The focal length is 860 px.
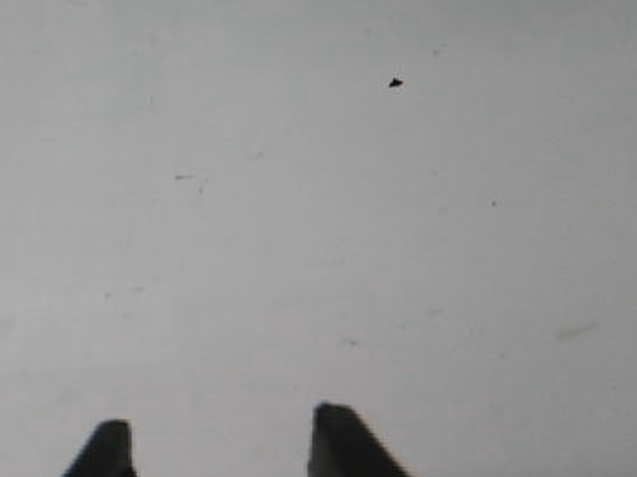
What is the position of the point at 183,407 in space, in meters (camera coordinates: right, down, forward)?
(-0.050, 0.063, 0.319)

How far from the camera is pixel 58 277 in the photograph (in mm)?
329

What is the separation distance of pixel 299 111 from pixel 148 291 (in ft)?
0.318

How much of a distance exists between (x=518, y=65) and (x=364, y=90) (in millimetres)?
64

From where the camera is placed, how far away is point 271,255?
33.8cm

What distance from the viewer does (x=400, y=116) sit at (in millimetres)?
359

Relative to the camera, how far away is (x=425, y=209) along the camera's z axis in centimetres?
34.9

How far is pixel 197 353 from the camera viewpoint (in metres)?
0.325

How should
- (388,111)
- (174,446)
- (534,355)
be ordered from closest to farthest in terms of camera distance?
(174,446), (534,355), (388,111)

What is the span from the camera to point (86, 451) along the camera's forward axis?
9.7 cm

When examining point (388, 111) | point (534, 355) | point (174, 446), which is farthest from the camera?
point (388, 111)

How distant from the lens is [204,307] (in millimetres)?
330

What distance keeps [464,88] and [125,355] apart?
0.573 feet

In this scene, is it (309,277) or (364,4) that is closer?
(309,277)

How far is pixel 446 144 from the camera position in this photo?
0.357 metres

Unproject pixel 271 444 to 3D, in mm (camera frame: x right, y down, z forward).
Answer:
(-17, 76, 318)

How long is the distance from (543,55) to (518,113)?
2.8cm

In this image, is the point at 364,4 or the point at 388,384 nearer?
the point at 388,384

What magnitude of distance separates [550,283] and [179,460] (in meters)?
0.156

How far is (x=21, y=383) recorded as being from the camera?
1.038 feet

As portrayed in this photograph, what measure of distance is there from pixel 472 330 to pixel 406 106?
0.095 m

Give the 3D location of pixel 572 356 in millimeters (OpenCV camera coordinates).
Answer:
(94, 44, 337)
